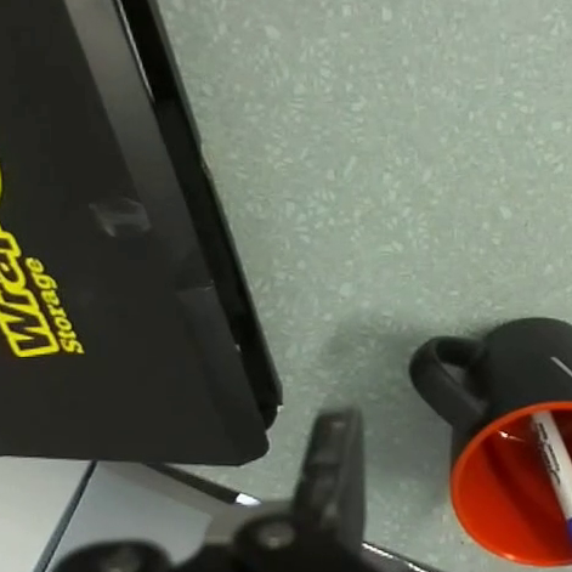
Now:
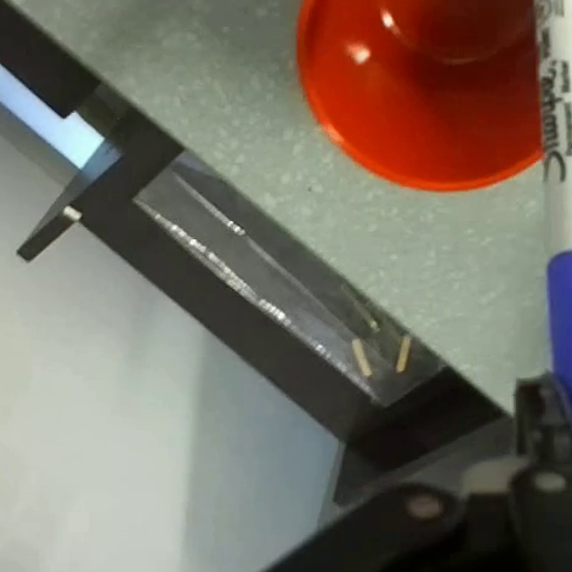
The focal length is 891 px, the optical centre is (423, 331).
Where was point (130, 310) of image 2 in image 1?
out of view
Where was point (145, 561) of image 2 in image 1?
out of view
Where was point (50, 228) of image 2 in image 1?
out of view
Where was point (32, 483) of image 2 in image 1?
out of view
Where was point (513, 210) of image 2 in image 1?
out of view
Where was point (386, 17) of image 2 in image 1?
hidden
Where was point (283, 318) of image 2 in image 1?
out of view
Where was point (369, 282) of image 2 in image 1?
out of view
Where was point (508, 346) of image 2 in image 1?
out of view
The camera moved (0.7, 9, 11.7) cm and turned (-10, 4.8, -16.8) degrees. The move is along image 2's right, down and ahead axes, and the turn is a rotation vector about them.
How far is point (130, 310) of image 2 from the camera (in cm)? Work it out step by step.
Same point in image 1: out of view, so can't triangulate
Depth by eye ≈ 93.7 cm
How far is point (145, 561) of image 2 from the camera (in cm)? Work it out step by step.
Same point in image 1: out of view, so can't triangulate
Depth by eye ≈ 82.5 cm
